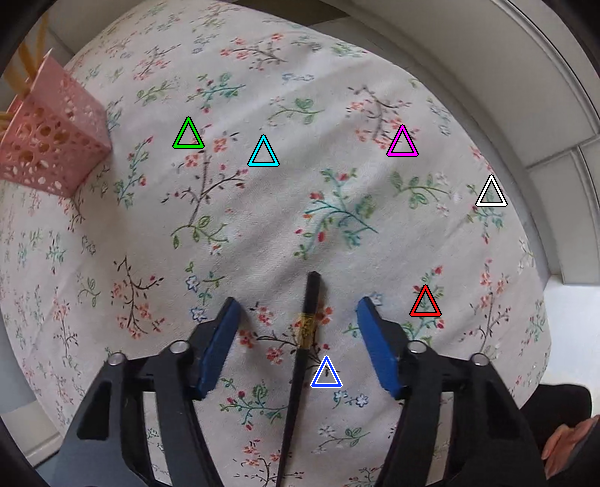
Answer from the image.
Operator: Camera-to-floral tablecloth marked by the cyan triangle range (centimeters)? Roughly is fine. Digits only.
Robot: 13
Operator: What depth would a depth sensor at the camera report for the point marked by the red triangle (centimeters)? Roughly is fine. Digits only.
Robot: 12
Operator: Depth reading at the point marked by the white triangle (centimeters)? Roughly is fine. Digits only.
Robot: 12
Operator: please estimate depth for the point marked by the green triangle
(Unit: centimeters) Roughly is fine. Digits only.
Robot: 13
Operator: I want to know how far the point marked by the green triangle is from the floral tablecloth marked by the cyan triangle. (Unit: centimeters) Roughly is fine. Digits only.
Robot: 6
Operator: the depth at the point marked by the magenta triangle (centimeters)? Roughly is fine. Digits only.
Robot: 13
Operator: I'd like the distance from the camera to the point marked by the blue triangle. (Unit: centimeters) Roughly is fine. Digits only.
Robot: 12
